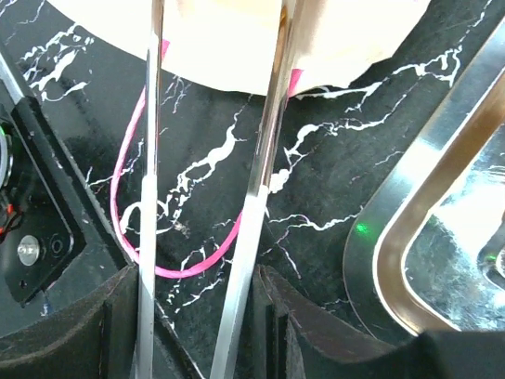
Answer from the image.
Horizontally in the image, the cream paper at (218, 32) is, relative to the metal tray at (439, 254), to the left.
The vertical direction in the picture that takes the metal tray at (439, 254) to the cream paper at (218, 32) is up.
